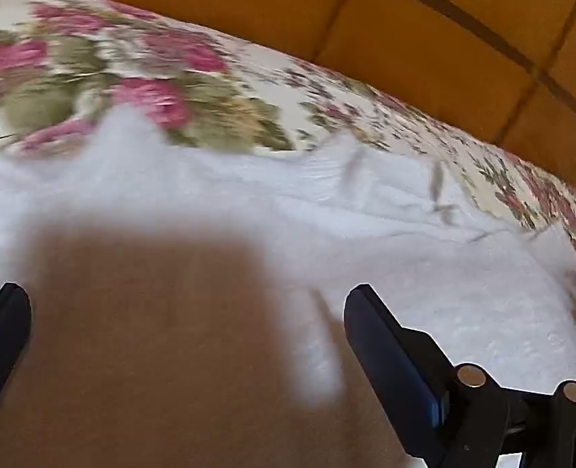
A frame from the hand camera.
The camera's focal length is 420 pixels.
### depth from camera for pixel (146, 440)
[cm]
Approximately 12 cm.

### distance camera pixel (182, 193)
[cm]
Approximately 19 cm.

### Distance of pixel (159, 17) from the lens? [cm]
Approximately 38 cm.

### Using depth, how far is pixel (47, 155) from pixel (182, 193)? [cm]
Approximately 7 cm.

